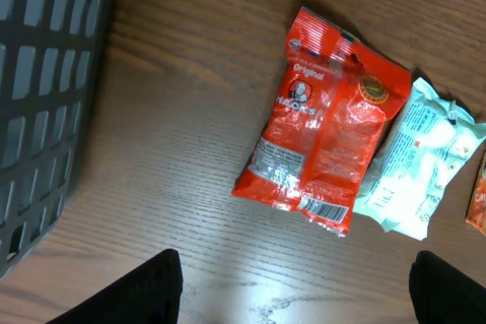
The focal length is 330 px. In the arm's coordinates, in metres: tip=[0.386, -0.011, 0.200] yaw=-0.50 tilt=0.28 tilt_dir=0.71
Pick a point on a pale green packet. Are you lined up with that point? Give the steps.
Pale green packet: pixel (436, 136)
Spot straight below the gripper: (270, 151)
Offset right in the picture ≈ 0.142 m
Offset up in the picture ≈ 0.011 m
Picture right, in the arm's axes = (cos(yaw), sin(yaw)) = (cos(-0.50), sin(-0.50)) = (0.878, -0.479)
Picture up, in the arm's axes = (-sin(yaw), cos(yaw)) = (0.479, 0.878)
Move = offset right * picture right + offset up * picture up = 0.142 * (0.878, -0.479) + 0.011 * (0.479, 0.878) = (0.130, -0.058) m
Target = tip + move = (0.386, -0.011) + (0.130, -0.058) = (0.516, -0.069) m
Distance to move = sqrt(0.130^2 + (-0.058)^2) = 0.142 m
Lined up (within 0.02 m)? 0.142 >= 0.02, so no
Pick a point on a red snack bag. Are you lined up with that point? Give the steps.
Red snack bag: pixel (344, 90)
Spot straight below the gripper: (270, 151)
Offset right in the picture ≈ 0.058 m
Offset up in the picture ≈ 0.049 m
Picture right, in the arm's axes = (cos(yaw), sin(yaw)) = (cos(-0.50), sin(-0.50)) = (0.878, -0.479)
Picture up, in the arm's axes = (-sin(yaw), cos(yaw)) = (0.479, 0.878)
Move = offset right * picture right + offset up * picture up = 0.058 * (0.878, -0.479) + 0.049 * (0.479, 0.878) = (0.074, 0.015) m
Target = tip + move = (0.386, -0.011) + (0.074, 0.015) = (0.460, 0.004) m
Distance to move = sqrt(0.074^2 + 0.015^2) = 0.076 m
Lined up (within 0.02 m)? 0.076 >= 0.02, so no
